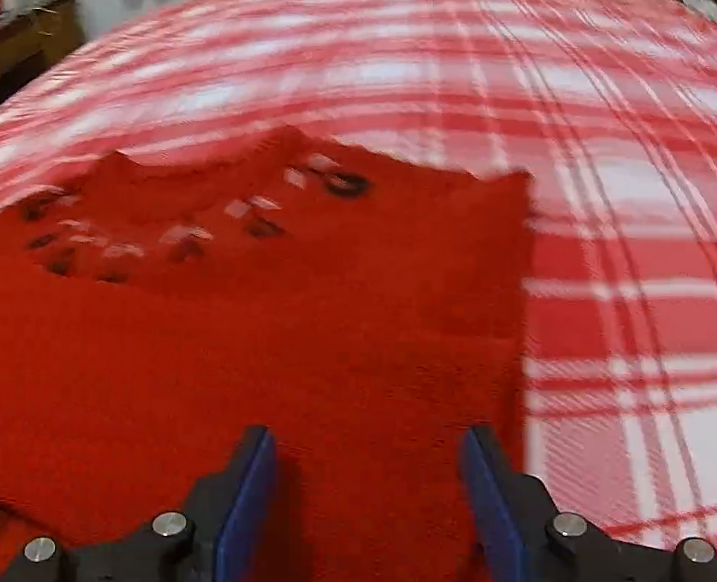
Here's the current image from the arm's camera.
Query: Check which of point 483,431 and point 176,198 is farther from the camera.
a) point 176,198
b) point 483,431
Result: a
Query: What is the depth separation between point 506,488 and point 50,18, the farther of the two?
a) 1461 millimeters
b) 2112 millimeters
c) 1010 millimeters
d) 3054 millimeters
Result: a
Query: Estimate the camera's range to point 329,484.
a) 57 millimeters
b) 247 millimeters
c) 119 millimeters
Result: c
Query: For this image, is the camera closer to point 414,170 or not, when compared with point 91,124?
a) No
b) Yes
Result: b
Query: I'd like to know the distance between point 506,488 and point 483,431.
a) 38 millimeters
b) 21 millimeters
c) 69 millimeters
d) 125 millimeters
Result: b
